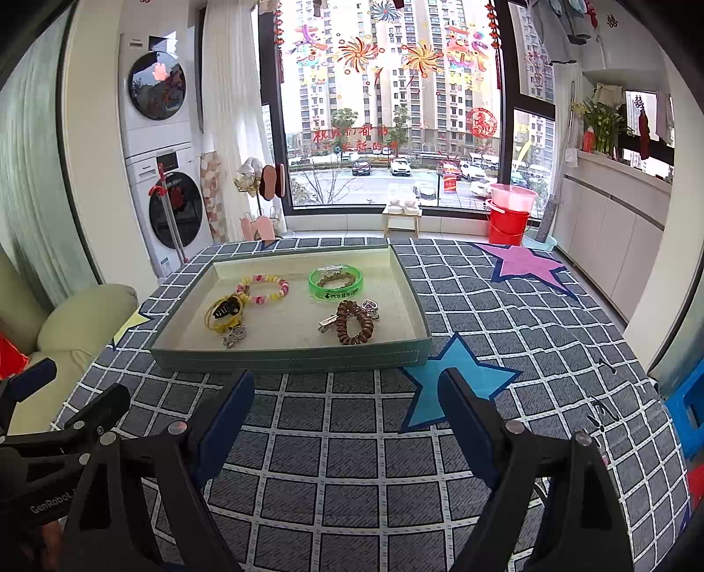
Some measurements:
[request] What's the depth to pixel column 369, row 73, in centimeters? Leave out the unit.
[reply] 143.7
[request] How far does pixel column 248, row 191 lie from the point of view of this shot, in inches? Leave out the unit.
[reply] 68.2
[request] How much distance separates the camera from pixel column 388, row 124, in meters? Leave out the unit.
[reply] 1.671
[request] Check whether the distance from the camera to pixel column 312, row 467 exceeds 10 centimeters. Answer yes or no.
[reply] yes
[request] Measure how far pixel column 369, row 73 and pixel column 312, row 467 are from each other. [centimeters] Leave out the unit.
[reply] 217.7
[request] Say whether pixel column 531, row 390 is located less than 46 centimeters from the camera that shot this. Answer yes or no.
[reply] yes
